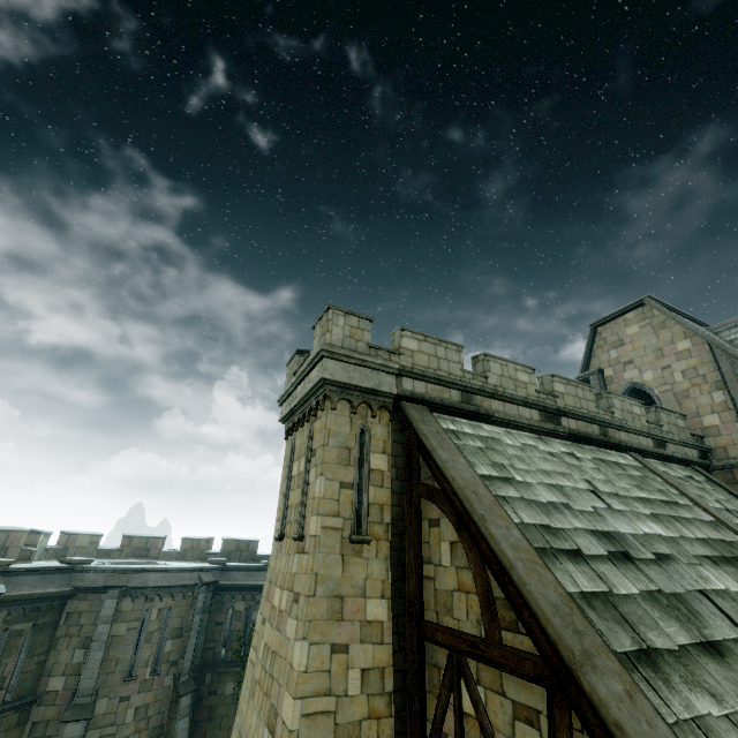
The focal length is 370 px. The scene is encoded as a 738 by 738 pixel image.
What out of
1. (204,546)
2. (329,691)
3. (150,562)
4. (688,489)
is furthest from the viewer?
(204,546)

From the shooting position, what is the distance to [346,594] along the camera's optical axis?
23.8ft

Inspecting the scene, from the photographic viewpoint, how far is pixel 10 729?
13.6m

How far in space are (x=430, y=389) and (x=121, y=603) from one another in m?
17.2

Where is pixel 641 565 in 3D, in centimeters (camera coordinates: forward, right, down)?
(705, 521, 376)

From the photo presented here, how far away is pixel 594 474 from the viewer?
33.8 ft

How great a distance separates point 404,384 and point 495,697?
6158 mm

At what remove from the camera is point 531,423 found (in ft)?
36.8

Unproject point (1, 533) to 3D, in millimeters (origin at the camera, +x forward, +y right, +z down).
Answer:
(16750, -16671, 7459)

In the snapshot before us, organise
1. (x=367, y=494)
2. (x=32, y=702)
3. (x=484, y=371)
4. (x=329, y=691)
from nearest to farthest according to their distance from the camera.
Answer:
(x=329, y=691) < (x=367, y=494) < (x=484, y=371) < (x=32, y=702)

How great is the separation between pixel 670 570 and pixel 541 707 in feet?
14.7

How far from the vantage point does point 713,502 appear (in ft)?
39.4

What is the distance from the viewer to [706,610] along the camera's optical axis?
257 inches

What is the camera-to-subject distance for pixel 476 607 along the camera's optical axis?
20.1 feet

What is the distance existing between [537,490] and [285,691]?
20.6ft

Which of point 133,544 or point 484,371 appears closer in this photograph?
point 484,371

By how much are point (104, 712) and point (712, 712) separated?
20.5m

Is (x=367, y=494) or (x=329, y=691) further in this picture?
(x=367, y=494)

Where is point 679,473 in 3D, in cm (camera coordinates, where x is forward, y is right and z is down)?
(1349, 1136, 382)

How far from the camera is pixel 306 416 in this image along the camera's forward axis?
9680 millimetres

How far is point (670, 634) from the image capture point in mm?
5621

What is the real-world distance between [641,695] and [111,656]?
19.8 m

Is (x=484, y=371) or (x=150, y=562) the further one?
(x=150, y=562)
